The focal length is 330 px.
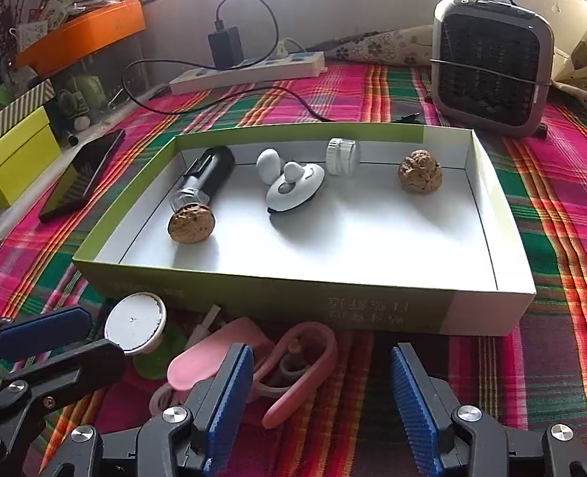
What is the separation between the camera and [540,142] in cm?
25.3

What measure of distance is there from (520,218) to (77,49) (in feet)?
2.118

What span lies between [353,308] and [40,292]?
0.244 meters

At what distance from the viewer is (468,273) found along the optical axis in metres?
0.157

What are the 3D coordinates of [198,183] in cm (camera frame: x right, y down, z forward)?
(-6.6, -3.9, 22.2)

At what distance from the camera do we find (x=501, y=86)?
0.757 feet

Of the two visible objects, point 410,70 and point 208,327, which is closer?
point 208,327

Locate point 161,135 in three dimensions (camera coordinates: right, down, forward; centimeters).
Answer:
(-16.0, -12.7, 36.4)

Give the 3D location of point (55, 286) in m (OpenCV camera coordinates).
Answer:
(-0.190, 0.033, 0.208)

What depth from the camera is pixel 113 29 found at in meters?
0.435

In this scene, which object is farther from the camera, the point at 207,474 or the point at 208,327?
the point at 208,327

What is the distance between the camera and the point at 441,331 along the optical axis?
13.3 cm

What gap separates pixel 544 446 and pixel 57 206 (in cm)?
40.0

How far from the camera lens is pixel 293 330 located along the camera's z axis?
134mm

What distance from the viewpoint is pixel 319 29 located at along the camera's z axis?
19.45 inches

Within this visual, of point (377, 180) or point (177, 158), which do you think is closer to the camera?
point (377, 180)

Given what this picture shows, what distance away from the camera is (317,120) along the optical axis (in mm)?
316

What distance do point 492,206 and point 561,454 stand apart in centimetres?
14.6

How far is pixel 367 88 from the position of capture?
380mm

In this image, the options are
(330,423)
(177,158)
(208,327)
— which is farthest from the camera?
(177,158)

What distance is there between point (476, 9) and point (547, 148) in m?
0.153

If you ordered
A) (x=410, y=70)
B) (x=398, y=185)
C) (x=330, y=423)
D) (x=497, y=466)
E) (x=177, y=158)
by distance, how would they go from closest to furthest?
(x=497, y=466) → (x=330, y=423) → (x=398, y=185) → (x=177, y=158) → (x=410, y=70)

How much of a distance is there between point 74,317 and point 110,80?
570 millimetres
